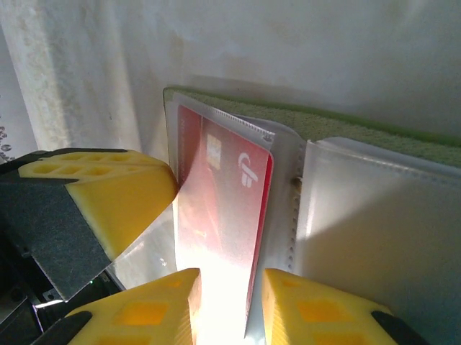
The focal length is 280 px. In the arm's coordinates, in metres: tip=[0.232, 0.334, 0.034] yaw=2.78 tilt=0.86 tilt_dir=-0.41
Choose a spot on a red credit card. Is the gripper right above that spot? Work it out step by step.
Red credit card: pixel (225, 170)
Where the gripper would land: (253, 268)
Gap right in the picture ≈ -0.016 m
Gap up in the picture ≈ 0.033 m
Picture right, in the arm's axes = (cos(yaw), sin(yaw)) = (cos(2.78), sin(2.78)) = (-0.935, 0.354)
Picture up, in the arm's axes = (-sin(yaw), cos(yaw)) = (-0.354, -0.935)
Move = gap right · picture right + gap up · picture up = -0.016 · (-0.935, 0.354) + 0.033 · (-0.354, -0.935) = (0.003, -0.037) m
Target = tip + move = (0.232, 0.334) + (0.003, -0.037) = (0.235, 0.297) m
Length of the move = √(0.003² + (-0.037)²) = 0.037 m
Lined up (within 0.02 m)? 0.037 ≥ 0.02, so no
